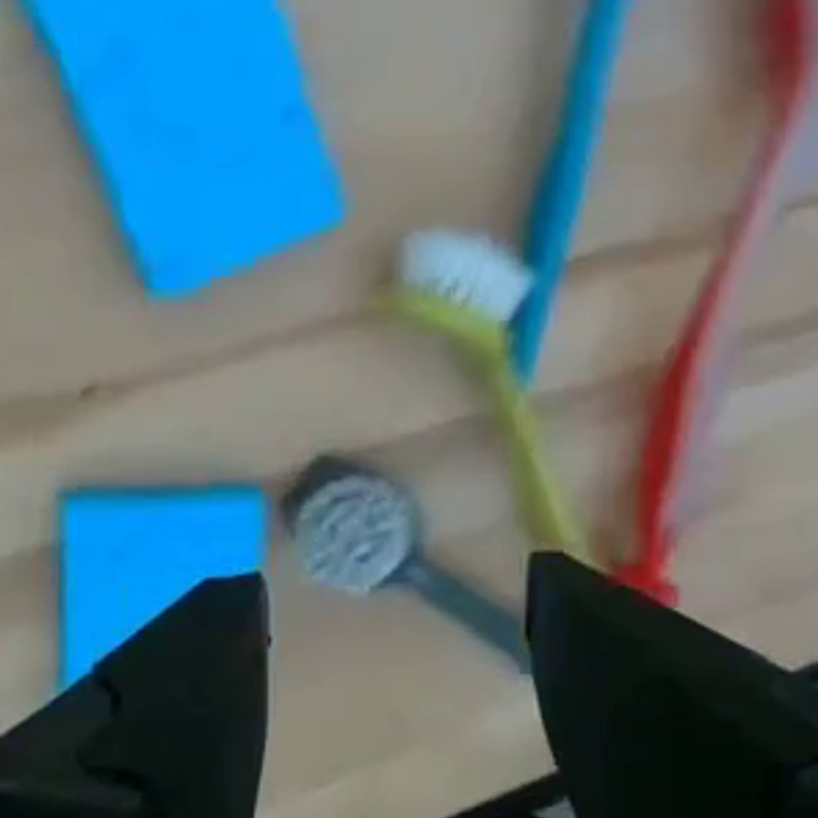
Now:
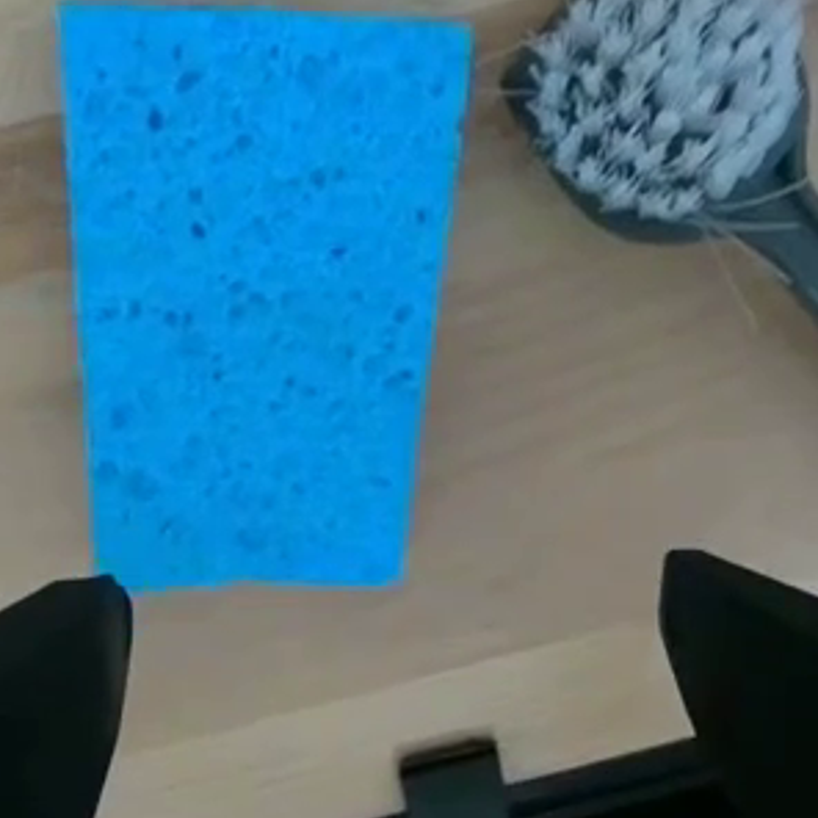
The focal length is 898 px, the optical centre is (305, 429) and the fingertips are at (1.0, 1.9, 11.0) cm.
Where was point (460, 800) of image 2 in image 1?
out of view
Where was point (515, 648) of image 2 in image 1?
[313, 788]
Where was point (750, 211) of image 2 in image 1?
[398, 577]
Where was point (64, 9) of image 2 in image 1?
[65, 499]
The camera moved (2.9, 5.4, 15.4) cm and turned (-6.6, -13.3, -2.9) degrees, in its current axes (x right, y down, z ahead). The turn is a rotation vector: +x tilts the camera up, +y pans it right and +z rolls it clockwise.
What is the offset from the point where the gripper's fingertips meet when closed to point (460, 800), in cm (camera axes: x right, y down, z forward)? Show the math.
In image 1: out of view, so can't triangulate
Estimated depth ≈ 22.9 cm
Right of the camera = (x - centre x) · depth / focal length = (460 - 305) · 22.9 / 898 = 4.0 cm
Down from the camera = (y - centre y) · depth / focal length = (800 - 429) · 22.9 / 898 = 9.5 cm
Offset = (right, down, depth) - fingertips = (4.0, 9.5, 22.9) - (1.0, 1.9, 11.0) = (3.0, 7.6, 11.9) cm
Would closing now pinch that exact spot? no
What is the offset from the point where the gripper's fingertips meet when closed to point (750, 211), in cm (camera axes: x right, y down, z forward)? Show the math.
In image 1: (398, 577)
Lens distortion: small
Without the rotation = (398, 577) rotated by (6.6, 13.3, 2.9) degrees = (610, 487)
Parallax in y = 487 - 211 = 276 px
Pixels from centre = 487 - 429 = 58 px
Depth = (focal length · move down - pixels from centre · move ahead) / parallax = (898 · 5.4 - 58 · 15.4) / 276 = (4849.2 - 893.2) / 276 = 3956 / 276 = 14.3 cm
Right of the camera = (x - centre x) · depth / focal length = (750 - 305) · 14.3 / 898 = 7.1 cm
Down from the camera = (y - centre y) · depth / focal length = (211 - 429) · 14.3 / 898 = -3.5 cm
Offset = (right, down, depth) - fingertips = (7.1, -3.5, 14.3) - (1.0, 1.9, 11.0) = (6.1, -5.4, 3.3) cm
Would closing now pinch that exact spot? no
